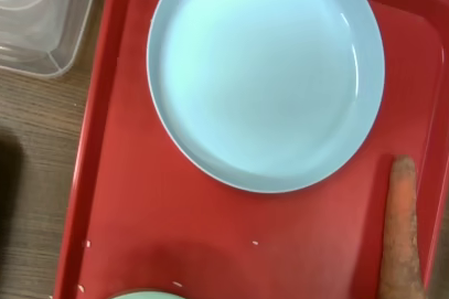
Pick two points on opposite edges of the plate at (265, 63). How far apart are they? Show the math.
True size ~ 18.0 cm
Opposite edges: (151, 94), (382, 94)
Apparent size = 382 - 151 = 231 px
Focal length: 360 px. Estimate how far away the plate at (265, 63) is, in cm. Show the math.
Distance from the camera = focal length * true size / apparent size = 360 * 18.0 / 231 = 28.1 cm
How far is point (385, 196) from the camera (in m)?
0.304
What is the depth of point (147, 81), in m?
0.266
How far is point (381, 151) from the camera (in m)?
0.301
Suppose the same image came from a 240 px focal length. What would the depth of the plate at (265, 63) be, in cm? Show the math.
Distance from the camera = focal length * true size / apparent size = 240 * 18.0 / 231 = 18.7 cm
